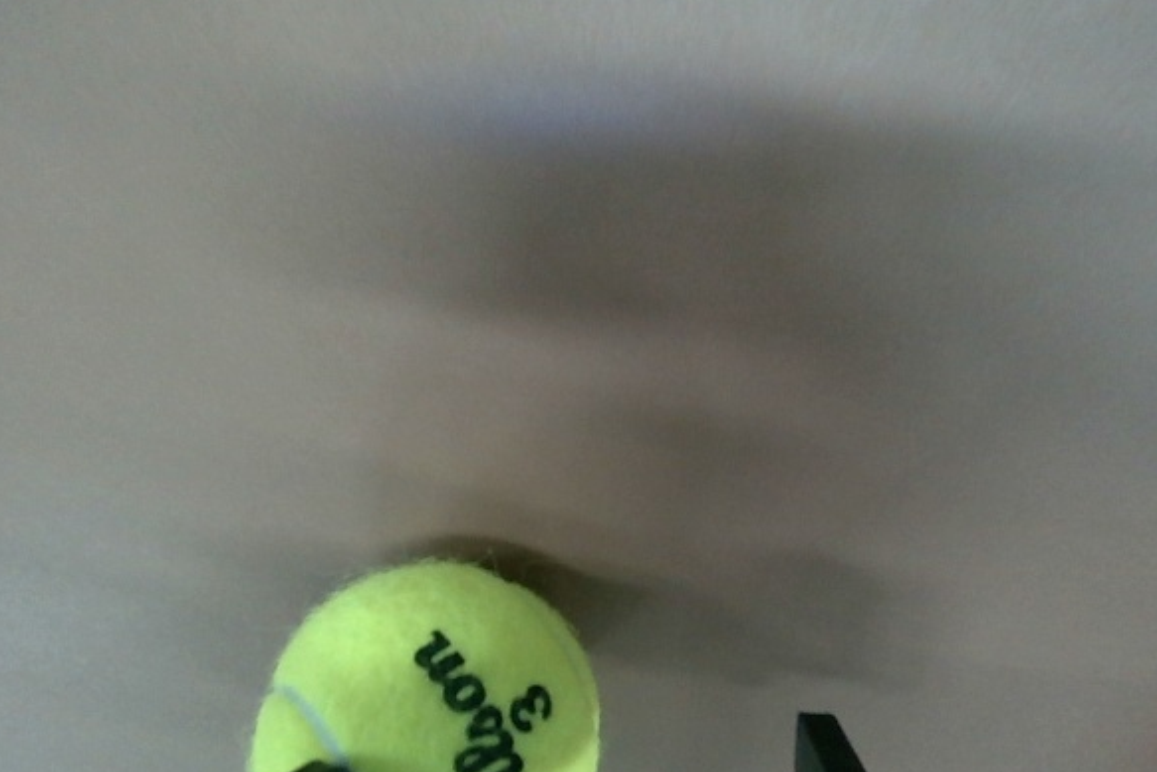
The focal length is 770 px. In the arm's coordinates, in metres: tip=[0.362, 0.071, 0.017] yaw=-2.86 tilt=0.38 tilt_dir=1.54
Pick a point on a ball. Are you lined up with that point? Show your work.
Ball: pixel (435, 681)
Spot straight below the gripper: (577, 731)
Error right in the picture: about -0.022 m
Error up in the picture: about 0.029 m
Picture right, in the arm's axes = (cos(yaw), sin(yaw)) = (cos(-2.86), sin(-2.86)) = (-0.961, -0.278)
Picture up, in the arm's axes = (-sin(yaw), cos(yaw)) = (0.278, -0.961)
Move = error right * picture right + error up * picture up = -0.022 * (-0.961, -0.278) + 0.029 * (0.278, -0.961) = (0.029, -0.022) m
Goal = tip + move = (0.362, 0.071) + (0.029, -0.022) = (0.391, 0.049) m
Length of the move = sqrt(0.029^2 + (-0.022)^2) = 0.036 m
Lined up (within 0.02 m)? 0.036 >= 0.02, so no
